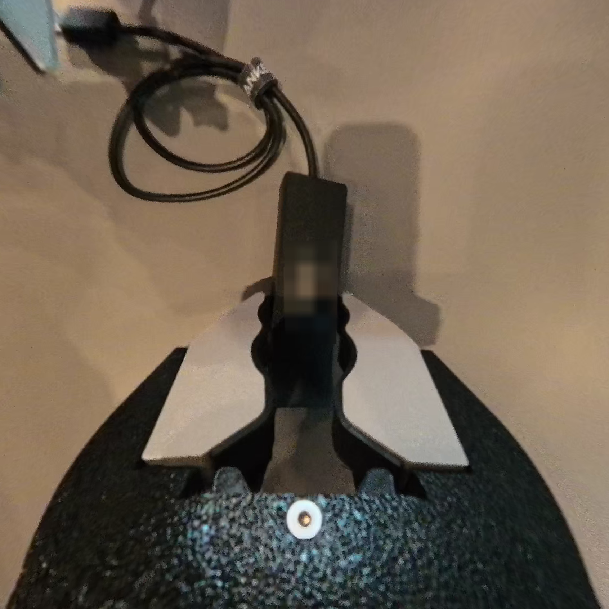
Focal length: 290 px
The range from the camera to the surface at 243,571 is 42 millimetres.
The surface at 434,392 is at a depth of 78 millimetres.
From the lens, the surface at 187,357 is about 88 millimetres away.
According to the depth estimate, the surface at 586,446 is 141 millimetres from the camera.
